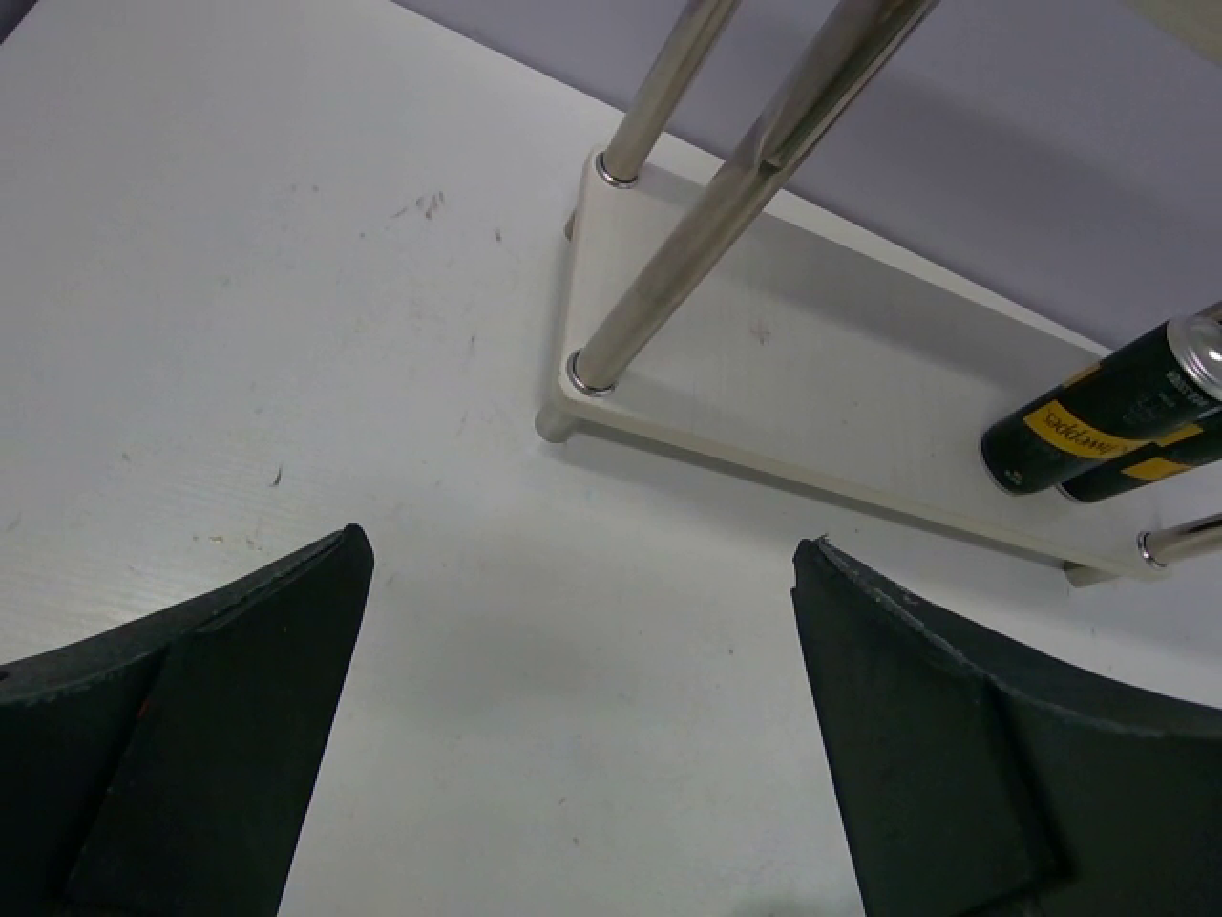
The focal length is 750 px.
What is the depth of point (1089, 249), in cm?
66.9
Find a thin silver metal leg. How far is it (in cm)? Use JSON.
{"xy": [863, 33], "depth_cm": 22.3}
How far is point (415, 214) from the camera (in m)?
0.485
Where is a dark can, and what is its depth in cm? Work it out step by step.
Position in the image: (1156, 386)
Opposite edges: (1088, 367), (1130, 451)
Size in the image = √((1130 − 1088)² + (451 − 367)²) = 94 px
Real size ≈ 5.6 cm
Depth = focal length × real size / size in the image = 750 × 5.6 / 94 = 44.7 cm
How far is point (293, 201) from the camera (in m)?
0.453
